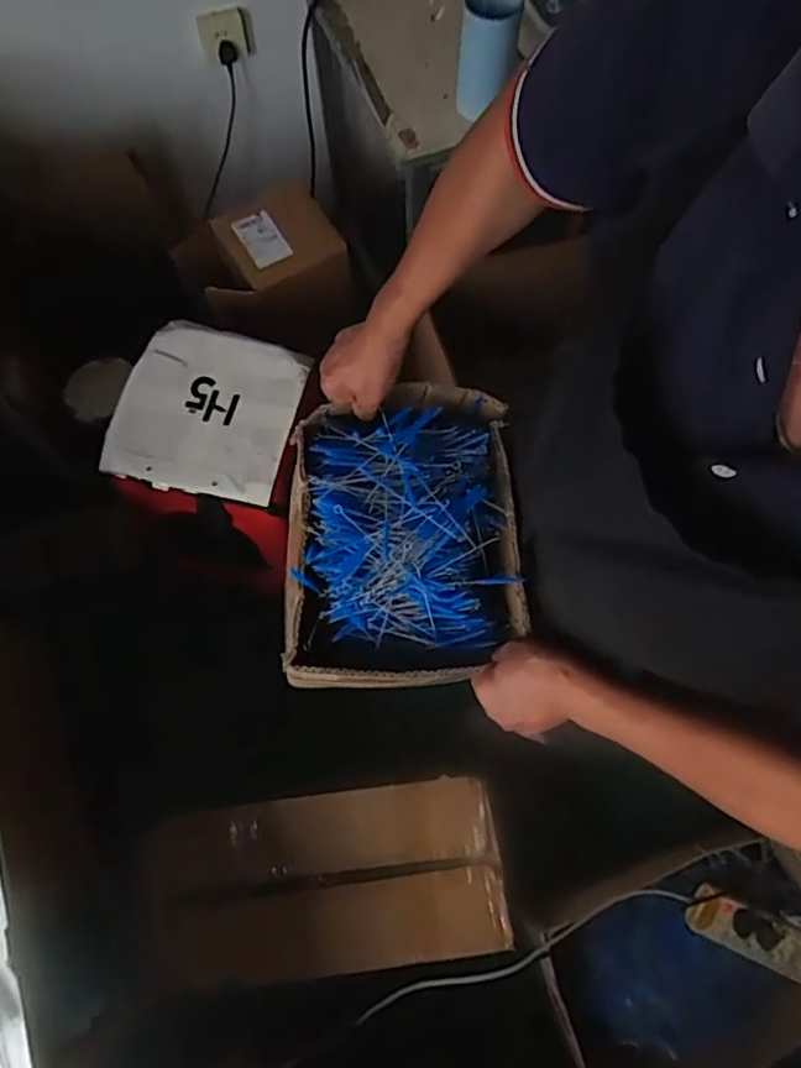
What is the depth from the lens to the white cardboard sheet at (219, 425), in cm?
116.8
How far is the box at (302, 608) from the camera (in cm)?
71.7
